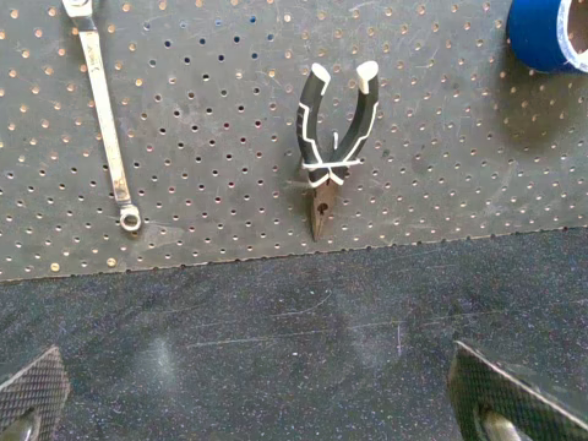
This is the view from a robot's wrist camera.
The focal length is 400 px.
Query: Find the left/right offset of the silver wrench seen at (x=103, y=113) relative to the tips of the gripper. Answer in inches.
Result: Maybe 5.0 in to the left.
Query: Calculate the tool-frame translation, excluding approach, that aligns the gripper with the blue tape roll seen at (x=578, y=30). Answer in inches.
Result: Move the gripper 9.6 in to the right and 2.8 in up.
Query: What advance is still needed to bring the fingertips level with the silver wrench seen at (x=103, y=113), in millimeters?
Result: Around 233 mm forward.
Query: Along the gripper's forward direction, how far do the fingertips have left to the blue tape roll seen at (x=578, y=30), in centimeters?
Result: 29.1 cm ahead.
